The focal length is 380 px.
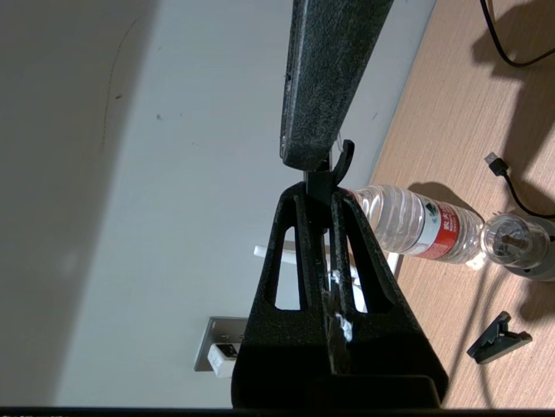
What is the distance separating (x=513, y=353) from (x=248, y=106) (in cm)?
41.5

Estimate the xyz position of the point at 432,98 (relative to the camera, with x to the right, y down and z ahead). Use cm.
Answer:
(24.3, -17.3, 58.5)

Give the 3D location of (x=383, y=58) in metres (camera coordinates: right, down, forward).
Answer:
(0.162, -0.229, 0.571)

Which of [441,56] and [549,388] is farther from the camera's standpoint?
[441,56]

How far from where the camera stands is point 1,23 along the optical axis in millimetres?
337

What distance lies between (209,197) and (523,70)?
0.43 m

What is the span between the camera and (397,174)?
24.15 inches

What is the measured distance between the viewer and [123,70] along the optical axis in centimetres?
39.1

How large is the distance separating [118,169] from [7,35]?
15.1 cm

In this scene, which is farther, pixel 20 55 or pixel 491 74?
pixel 491 74

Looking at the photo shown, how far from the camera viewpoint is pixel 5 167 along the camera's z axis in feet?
1.21

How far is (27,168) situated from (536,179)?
1.792 feet

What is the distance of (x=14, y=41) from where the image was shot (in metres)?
0.34

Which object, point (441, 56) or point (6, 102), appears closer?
point (6, 102)

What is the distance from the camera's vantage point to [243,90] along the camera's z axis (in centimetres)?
46.1

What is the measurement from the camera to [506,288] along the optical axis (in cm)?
42.2

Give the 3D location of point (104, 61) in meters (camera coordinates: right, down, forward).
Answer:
(-0.174, -0.148, 0.381)

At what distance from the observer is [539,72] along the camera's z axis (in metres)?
0.45

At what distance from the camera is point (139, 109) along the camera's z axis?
40.9cm

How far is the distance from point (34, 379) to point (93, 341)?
0.243 feet
